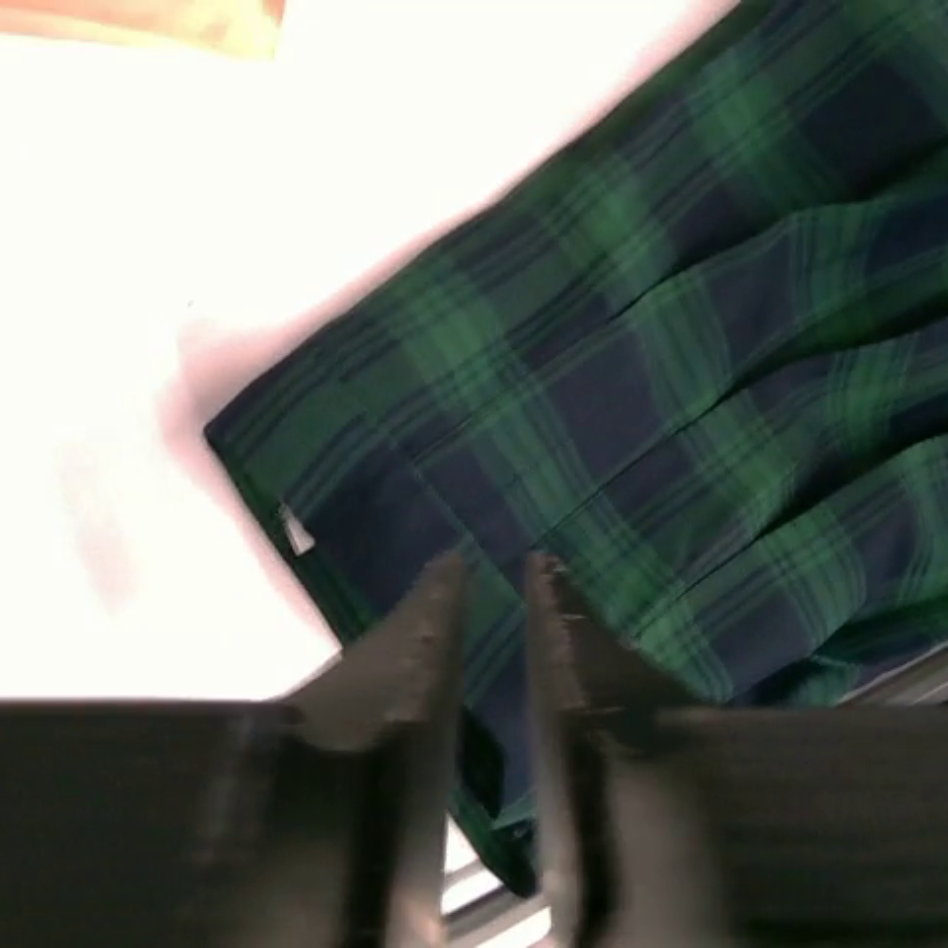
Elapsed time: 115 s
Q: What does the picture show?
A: A green and navy plaid pleated garment lies on a white surface, with dark gripper jaws in front of it.
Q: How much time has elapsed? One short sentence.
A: 115 seconds have elapsed.
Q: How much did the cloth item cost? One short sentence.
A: I can't tell its price from the photo.
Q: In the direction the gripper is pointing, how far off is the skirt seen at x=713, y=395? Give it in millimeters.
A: 148 mm
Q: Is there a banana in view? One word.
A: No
